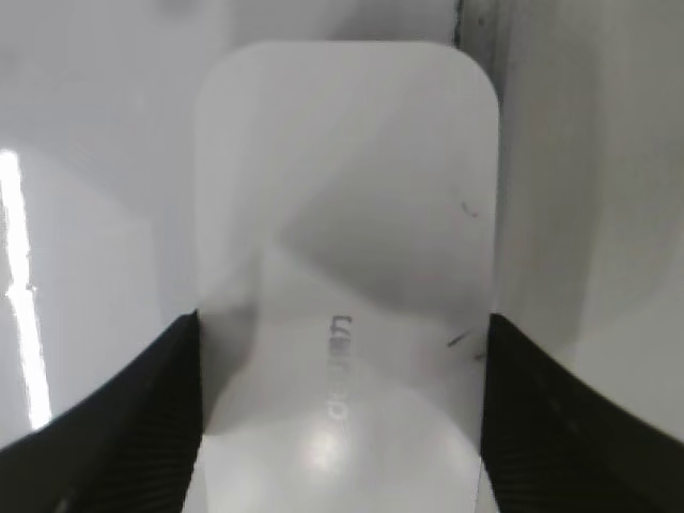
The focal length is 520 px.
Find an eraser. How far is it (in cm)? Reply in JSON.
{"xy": [344, 267], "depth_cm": 10.7}
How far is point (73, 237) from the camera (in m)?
0.158
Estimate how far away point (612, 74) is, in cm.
14.6
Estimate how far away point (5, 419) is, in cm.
17.3
